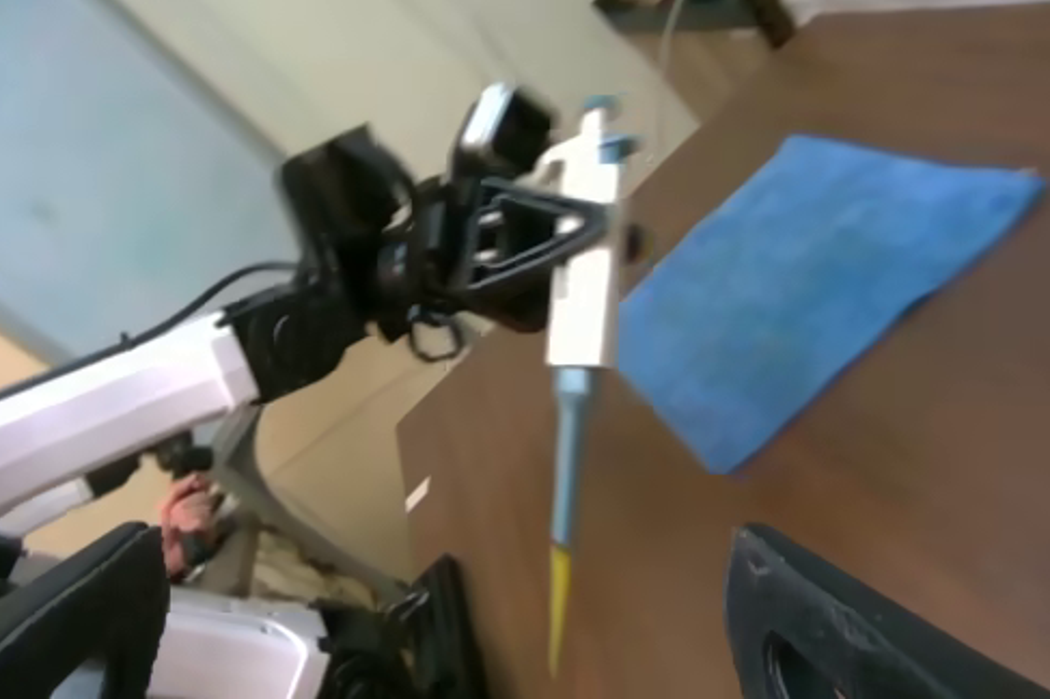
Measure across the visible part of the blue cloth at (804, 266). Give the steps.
Actual span: about 30.6 cm
Edges: (650, 402), (922, 163)
Span in the image = sqrt((922 - 650)^2 + (402 - 163)^2) = 362 px
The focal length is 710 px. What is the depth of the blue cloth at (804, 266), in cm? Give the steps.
Distance from the camera = focal length * actual span / span in the image = 710 * 30.6 / 362 = 60.0 cm
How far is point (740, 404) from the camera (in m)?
0.572
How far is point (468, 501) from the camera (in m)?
0.777
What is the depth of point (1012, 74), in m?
0.589
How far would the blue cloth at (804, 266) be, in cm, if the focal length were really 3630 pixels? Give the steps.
Distance from the camera = focal length * actual span / span in the image = 3630 * 30.6 / 362 = 306.8 cm
